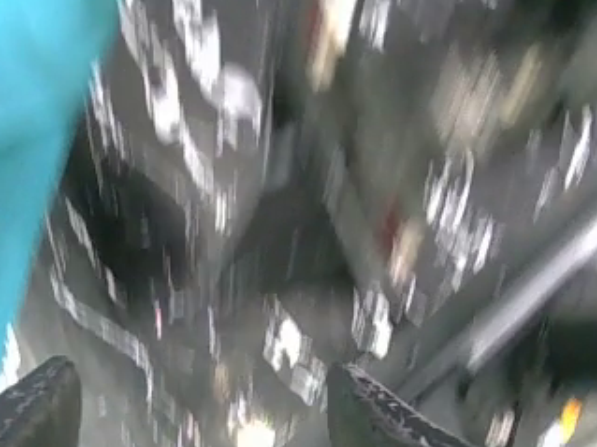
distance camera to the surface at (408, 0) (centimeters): 51.7
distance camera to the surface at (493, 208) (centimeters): 53.1
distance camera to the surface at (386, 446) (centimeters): 10.1
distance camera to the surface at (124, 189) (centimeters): 35.5
